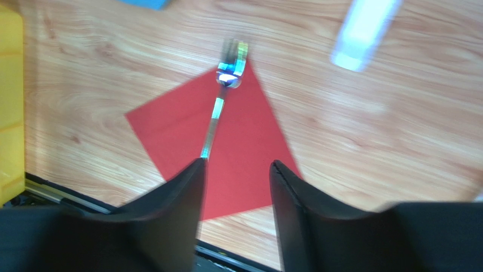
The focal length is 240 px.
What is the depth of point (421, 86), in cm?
24.1
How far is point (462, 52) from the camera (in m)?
0.222
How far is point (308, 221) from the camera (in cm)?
6.8
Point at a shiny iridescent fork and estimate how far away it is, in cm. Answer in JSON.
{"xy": [230, 66], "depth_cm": 28.2}
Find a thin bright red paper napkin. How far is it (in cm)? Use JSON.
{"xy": [170, 120], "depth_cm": 33.3}
